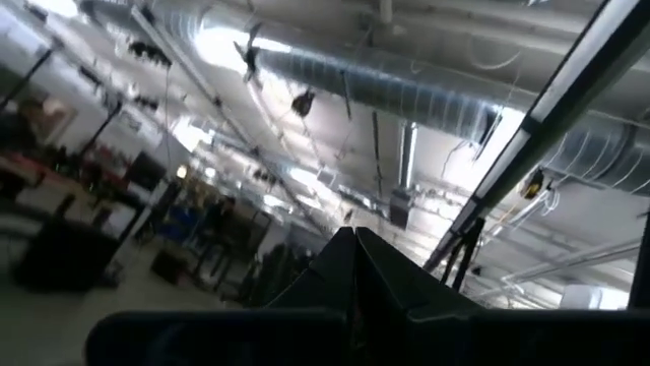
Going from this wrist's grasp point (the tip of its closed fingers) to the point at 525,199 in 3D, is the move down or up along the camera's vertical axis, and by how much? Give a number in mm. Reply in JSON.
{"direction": "down", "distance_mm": 121}

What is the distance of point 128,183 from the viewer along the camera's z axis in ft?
13.61

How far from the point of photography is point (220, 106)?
4233mm

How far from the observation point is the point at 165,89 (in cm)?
418.1

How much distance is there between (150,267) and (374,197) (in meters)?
3.57

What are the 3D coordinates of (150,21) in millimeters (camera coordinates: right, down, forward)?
(-1585, -1473, 2926)

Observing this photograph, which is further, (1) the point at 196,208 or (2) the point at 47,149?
(1) the point at 196,208

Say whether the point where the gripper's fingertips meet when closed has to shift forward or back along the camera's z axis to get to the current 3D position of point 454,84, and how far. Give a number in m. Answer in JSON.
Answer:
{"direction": "forward", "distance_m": 1.893}

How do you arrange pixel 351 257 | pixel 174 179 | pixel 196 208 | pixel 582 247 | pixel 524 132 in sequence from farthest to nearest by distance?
pixel 196 208 > pixel 174 179 > pixel 582 247 > pixel 524 132 > pixel 351 257

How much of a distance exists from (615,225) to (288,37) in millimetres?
3481

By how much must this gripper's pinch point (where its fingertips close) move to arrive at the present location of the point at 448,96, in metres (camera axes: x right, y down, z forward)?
(0.734, -0.570, 1.904)

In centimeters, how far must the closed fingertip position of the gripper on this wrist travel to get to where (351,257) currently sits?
2.9

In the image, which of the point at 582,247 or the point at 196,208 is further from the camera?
the point at 196,208

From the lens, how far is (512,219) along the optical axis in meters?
3.88

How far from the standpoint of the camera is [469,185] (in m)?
3.45

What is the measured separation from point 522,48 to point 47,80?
4.39 metres

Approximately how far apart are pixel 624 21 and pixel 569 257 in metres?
3.79

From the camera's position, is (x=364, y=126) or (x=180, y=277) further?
(x=180, y=277)

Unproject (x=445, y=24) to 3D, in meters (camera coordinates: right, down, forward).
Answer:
(0.729, -0.993, 2.016)

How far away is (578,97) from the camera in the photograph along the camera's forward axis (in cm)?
132.6

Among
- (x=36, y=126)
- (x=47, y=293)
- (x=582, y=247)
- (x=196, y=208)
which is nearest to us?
(x=47, y=293)

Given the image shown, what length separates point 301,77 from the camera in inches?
97.76

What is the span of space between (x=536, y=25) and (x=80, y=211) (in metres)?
4.28

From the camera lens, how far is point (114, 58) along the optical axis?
149.87 inches

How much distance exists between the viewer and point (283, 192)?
5.66 metres

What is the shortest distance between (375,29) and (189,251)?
437.1cm

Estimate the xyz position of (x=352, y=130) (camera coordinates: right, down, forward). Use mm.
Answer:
(281, -603, 3598)
